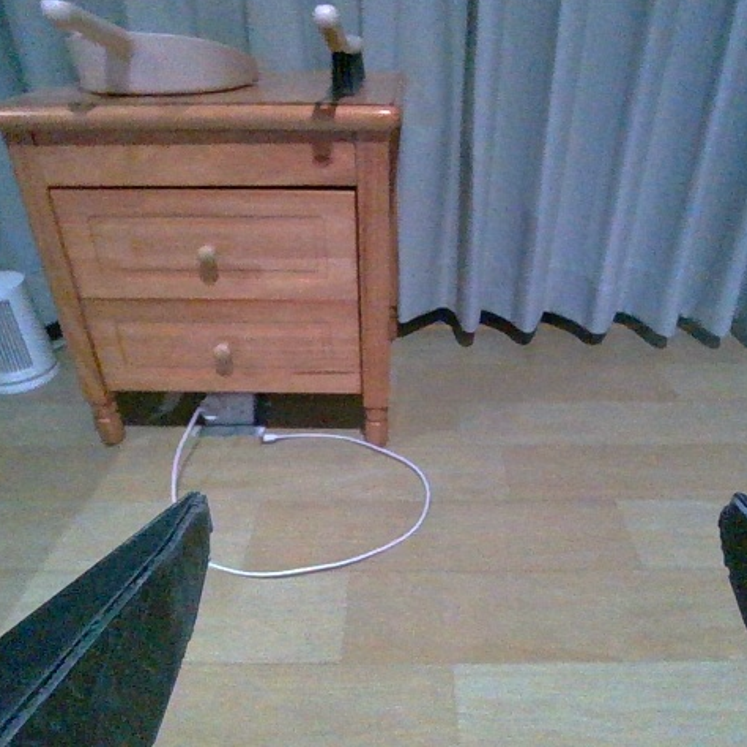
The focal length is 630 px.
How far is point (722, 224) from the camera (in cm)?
114.3
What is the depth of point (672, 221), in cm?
114.1
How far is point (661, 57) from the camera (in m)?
0.980
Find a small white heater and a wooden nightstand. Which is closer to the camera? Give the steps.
Small white heater: pixel (11, 349), depth ≈ 112.7 cm
Wooden nightstand: pixel (215, 227), depth ≈ 81.1 cm
Compare the depths: 81.1 < 112.7
Answer: wooden nightstand
